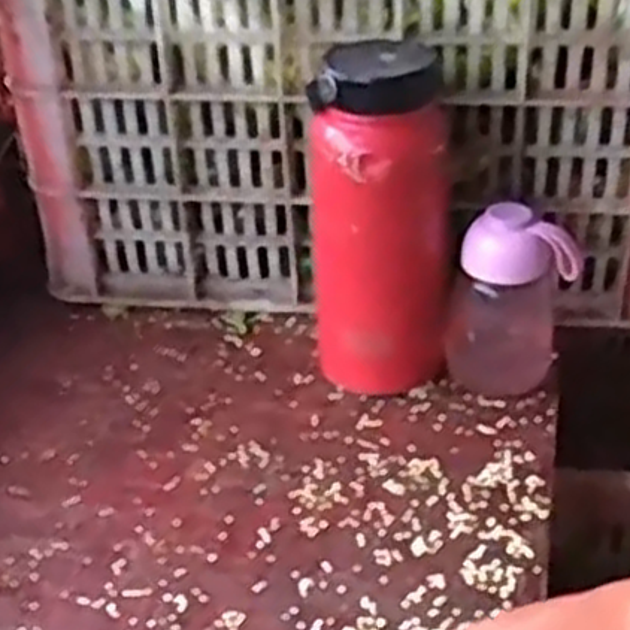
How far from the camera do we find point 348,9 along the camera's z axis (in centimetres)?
74.8

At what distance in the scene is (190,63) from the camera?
0.785 metres

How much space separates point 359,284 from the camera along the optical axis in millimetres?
743

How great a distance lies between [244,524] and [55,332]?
27.1 cm

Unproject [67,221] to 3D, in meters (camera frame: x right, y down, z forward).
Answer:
(-0.189, -0.070, 0.866)

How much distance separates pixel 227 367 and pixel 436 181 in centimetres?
21.5

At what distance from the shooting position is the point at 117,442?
29.51 inches

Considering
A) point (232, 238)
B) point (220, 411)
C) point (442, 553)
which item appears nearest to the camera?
point (442, 553)

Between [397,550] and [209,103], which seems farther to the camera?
[209,103]

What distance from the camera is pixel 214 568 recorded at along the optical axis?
2.130 feet

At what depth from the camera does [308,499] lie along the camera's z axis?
0.693m

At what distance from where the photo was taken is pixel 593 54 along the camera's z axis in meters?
0.740

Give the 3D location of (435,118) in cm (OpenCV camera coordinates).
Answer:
(7.5, -12.1, 71.3)

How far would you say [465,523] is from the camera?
2.209 feet

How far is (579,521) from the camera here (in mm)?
790

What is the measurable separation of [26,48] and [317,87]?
23.0 centimetres

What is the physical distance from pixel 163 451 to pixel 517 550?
241 millimetres

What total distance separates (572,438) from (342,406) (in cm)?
59.1

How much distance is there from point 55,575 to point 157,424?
0.149 meters

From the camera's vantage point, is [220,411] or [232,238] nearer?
[220,411]

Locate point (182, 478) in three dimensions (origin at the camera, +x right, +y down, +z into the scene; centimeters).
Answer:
(-8.5, 10.6, 71.6)

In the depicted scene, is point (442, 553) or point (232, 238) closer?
point (442, 553)

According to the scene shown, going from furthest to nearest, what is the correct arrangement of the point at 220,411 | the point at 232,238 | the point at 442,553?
the point at 232,238, the point at 220,411, the point at 442,553
